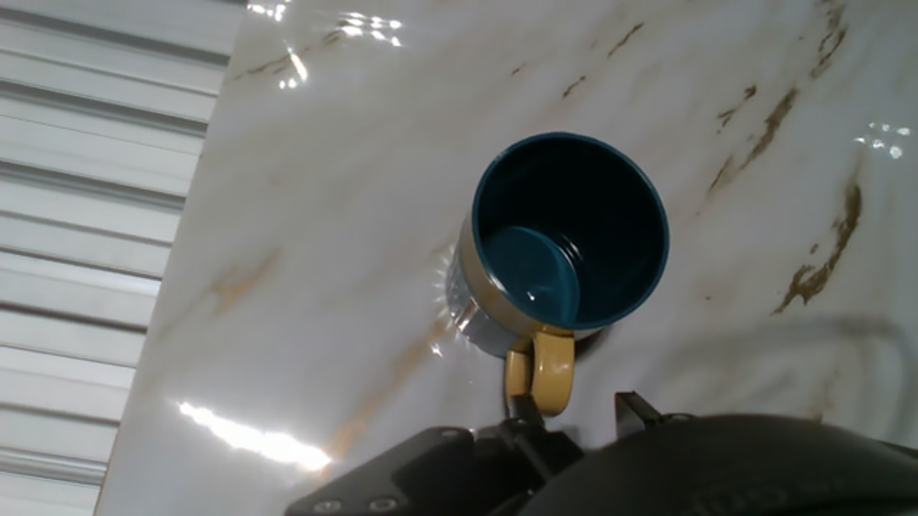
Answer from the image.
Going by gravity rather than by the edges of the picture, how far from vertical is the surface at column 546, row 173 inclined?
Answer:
2 deg
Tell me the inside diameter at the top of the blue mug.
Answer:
0.078 metres
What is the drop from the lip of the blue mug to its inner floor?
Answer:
0.103 metres
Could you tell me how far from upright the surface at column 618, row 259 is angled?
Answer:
4 deg
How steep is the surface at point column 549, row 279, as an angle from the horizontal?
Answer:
2 deg
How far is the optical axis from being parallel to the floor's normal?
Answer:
19 deg
